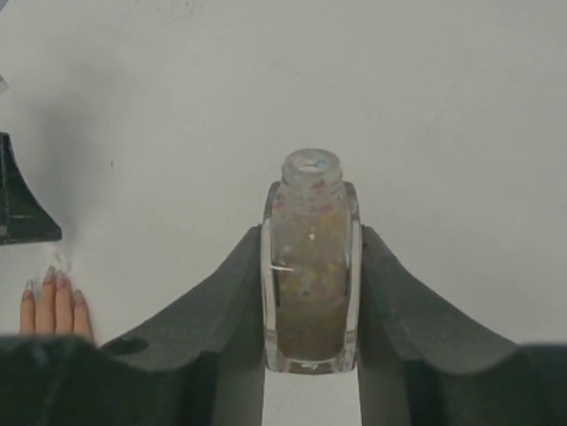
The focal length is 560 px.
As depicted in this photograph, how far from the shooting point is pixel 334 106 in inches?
21.45

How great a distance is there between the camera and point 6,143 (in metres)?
0.500

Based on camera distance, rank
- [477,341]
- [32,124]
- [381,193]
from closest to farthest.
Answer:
[477,341] → [381,193] → [32,124]

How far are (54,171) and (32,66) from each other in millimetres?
154

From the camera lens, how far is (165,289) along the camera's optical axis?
555mm

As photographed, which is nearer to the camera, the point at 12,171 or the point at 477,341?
the point at 477,341

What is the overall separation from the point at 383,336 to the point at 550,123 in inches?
18.18

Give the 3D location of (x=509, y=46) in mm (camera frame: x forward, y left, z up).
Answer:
(500, -213, 157)

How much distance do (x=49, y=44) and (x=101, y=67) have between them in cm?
9.4

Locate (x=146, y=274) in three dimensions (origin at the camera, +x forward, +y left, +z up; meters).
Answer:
(0.567, 0.136, -0.060)

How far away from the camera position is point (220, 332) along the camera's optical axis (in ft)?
0.269

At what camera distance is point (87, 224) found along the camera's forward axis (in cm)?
60.5

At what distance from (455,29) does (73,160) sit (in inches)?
17.06

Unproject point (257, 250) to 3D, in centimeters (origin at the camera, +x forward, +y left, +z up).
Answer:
(12.4, 0.6, -0.8)

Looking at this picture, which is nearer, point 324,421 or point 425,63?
point 324,421

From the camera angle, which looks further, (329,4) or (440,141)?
(329,4)

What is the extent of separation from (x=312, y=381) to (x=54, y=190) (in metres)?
0.356

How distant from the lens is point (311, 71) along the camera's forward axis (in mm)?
561

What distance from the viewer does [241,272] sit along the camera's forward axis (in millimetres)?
110

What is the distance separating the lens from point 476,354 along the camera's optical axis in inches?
2.73

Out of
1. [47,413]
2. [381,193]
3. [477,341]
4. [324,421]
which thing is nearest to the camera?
[47,413]

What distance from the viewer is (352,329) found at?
11.8 cm

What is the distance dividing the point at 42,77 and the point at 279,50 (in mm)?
305
